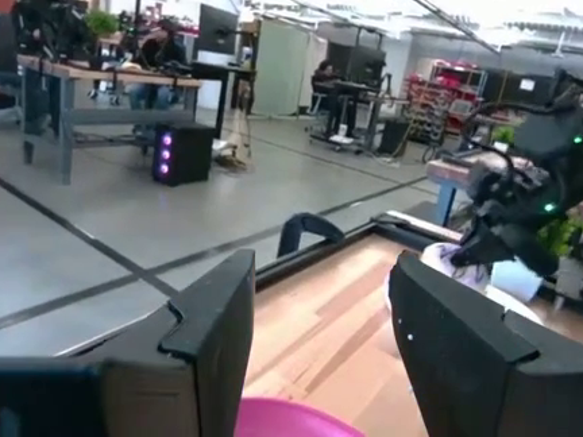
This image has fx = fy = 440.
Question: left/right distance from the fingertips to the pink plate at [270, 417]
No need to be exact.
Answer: 26 millimetres to the left

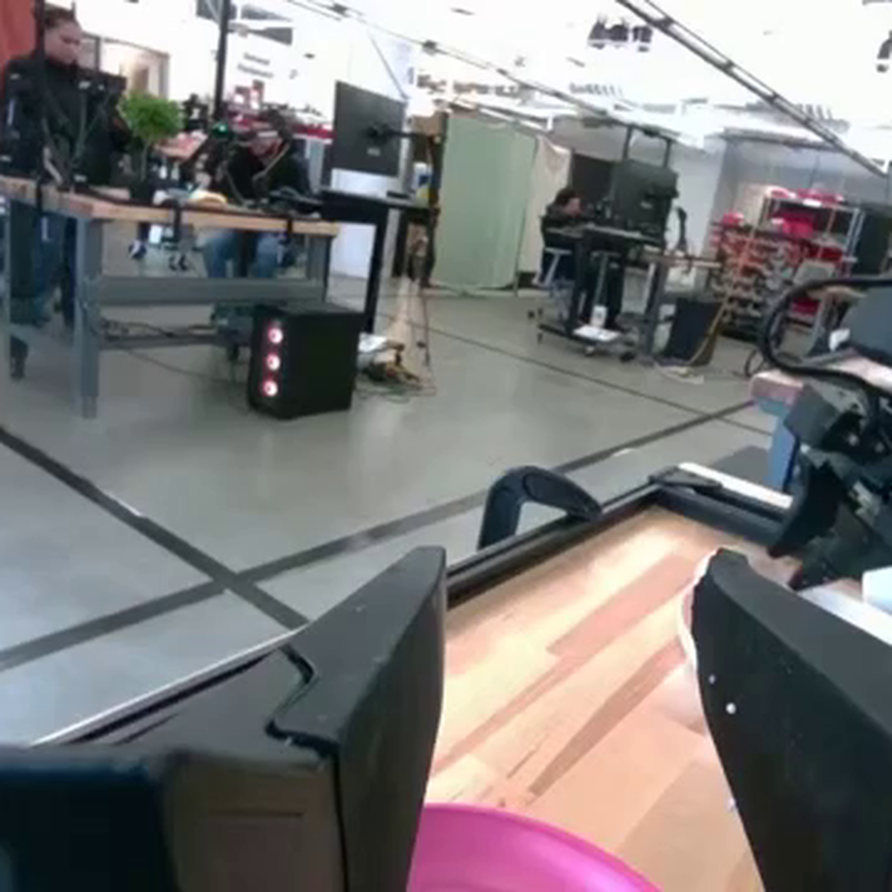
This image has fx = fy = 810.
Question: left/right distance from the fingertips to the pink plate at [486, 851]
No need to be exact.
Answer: 21 millimetres to the left

